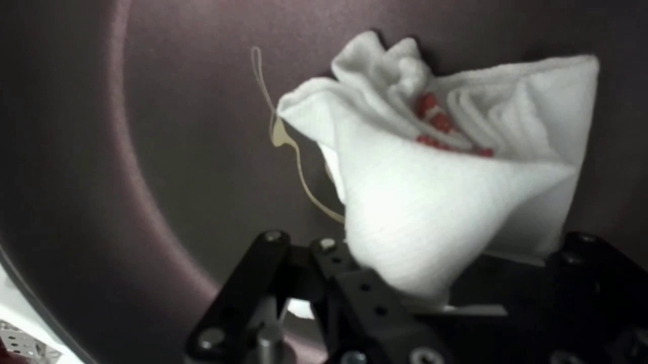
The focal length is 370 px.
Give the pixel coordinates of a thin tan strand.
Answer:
(279, 133)

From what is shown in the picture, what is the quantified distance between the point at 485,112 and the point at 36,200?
0.20m

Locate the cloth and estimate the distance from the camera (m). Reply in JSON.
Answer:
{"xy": [419, 202], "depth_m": 0.112}

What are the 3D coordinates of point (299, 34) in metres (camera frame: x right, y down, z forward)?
(-0.009, -0.056, 0.141)

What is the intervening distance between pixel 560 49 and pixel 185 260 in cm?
20.0

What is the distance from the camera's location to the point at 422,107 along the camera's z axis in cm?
13.1

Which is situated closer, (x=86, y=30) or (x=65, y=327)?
(x=86, y=30)

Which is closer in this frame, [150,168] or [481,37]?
[481,37]

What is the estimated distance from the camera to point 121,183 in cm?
19.6

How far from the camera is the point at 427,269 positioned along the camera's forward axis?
0.365 ft

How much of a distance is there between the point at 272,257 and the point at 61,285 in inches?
5.30

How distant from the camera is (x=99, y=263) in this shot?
19.6 cm

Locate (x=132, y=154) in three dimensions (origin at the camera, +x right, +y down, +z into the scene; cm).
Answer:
(-9.8, -1.4, 19.0)

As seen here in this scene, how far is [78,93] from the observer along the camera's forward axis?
0.565ft

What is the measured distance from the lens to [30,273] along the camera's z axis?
6.96 inches

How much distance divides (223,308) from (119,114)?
130 mm

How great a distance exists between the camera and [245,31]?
0.15 meters

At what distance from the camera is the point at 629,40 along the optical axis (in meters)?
0.12

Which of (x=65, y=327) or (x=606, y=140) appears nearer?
(x=606, y=140)
